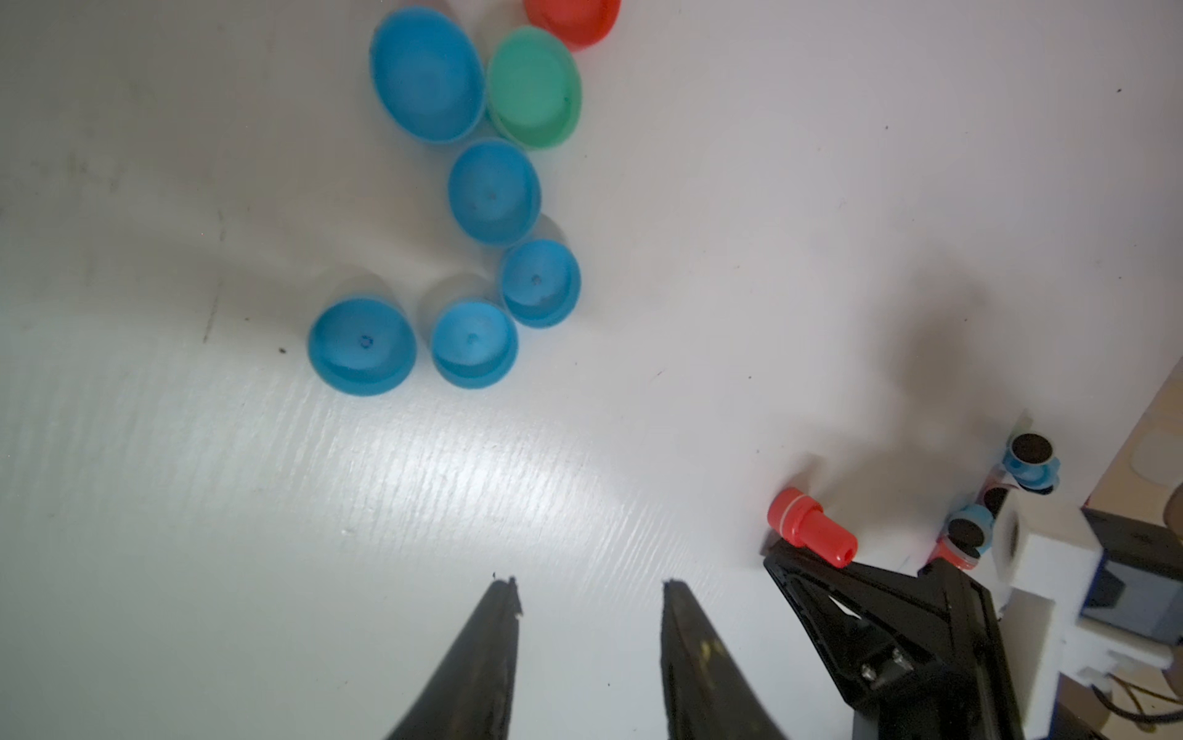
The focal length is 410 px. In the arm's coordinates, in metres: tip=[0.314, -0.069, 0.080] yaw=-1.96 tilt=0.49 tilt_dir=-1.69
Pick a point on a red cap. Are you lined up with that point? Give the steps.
Red cap: pixel (798, 520)
Going straight down, the gripper lands at: (507, 459)
Offset right in the picture ≈ 0.153 m
Offset up in the picture ≈ -0.071 m
Picture right, in the arm's axes = (cos(yaw), sin(yaw)) = (cos(-1.96), sin(-1.96)) = (-0.379, -0.925)
Picture up, in the arm's axes = (-sin(yaw), cos(yaw)) = (0.925, -0.379)
Move = offset right × picture right + offset up × picture up = 0.153 × (-0.379, -0.925) + (-0.071) × (0.925, -0.379) = (-0.124, -0.115) m
New position = tip + move = (0.314, -0.069) + (-0.124, -0.115) = (0.190, -0.184) m
Length of the move = √((-0.124)² + (-0.115)²) = 0.169 m
Lined up (within 0.02 m)? 0.169 ≥ 0.02, so no
